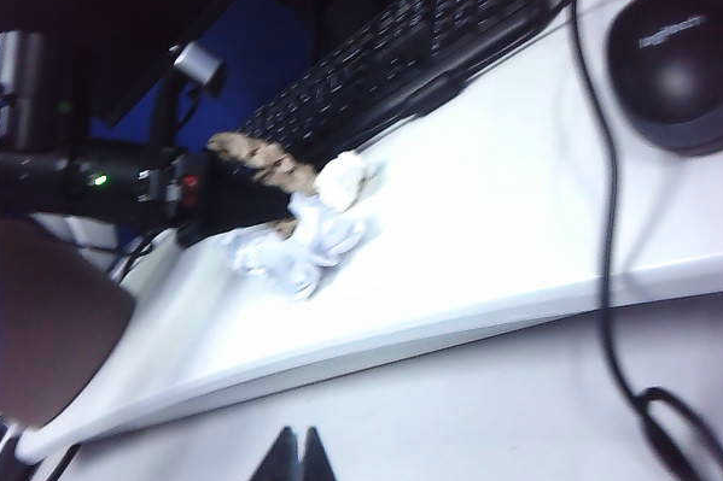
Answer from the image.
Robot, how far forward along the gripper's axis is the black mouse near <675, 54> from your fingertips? ~13 centimetres
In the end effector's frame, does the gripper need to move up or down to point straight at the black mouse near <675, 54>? Up
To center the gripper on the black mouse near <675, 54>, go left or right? Right
